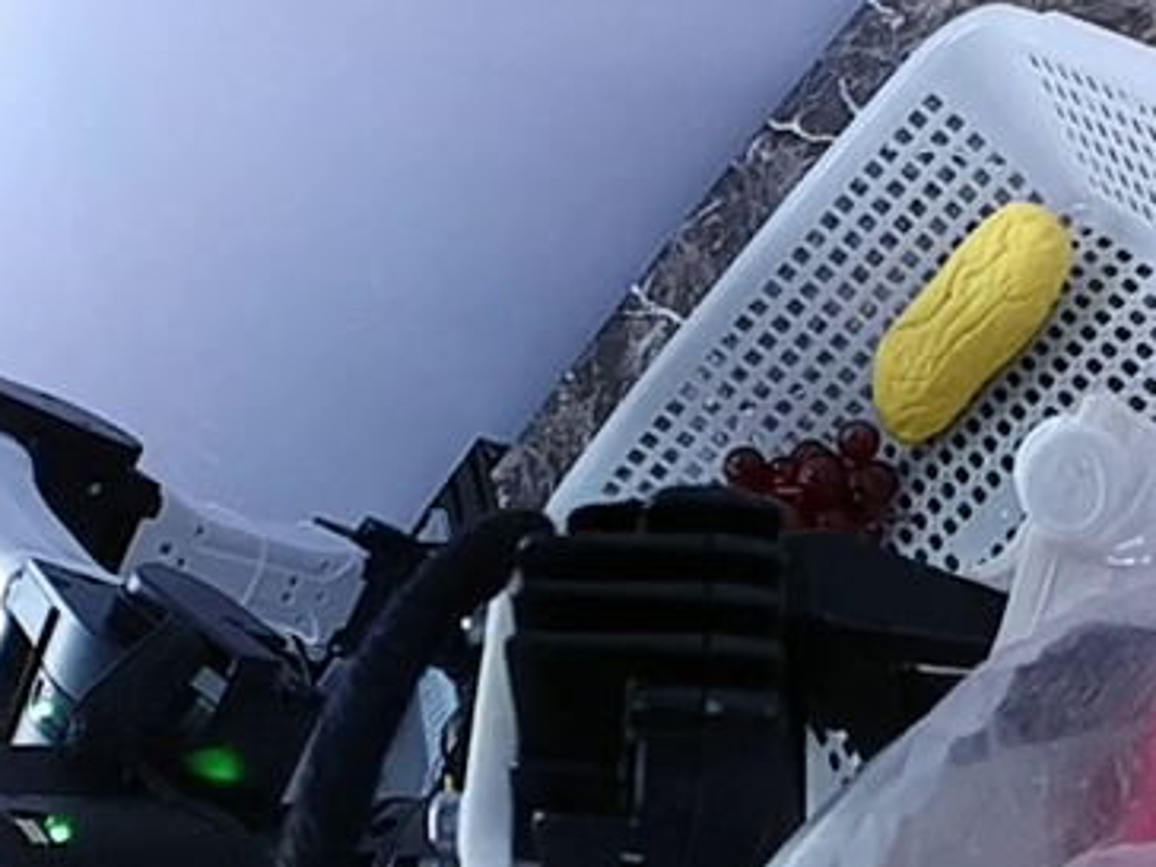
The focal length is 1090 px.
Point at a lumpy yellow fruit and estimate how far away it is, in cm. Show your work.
Position in the image: (1001, 281)
Endpoints: (929, 283), (1009, 360)
Size in the image = √((1009 − 929)² + (360 − 283)²) = 111 px
Physical size ≈ 4.8 cm
Distance from the camera = focal length × physical size ÷ size in the image = 1090 × 4.8 ÷ 111 = 47.1 cm
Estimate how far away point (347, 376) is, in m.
0.81
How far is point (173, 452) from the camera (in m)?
0.81
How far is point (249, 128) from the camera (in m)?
0.68
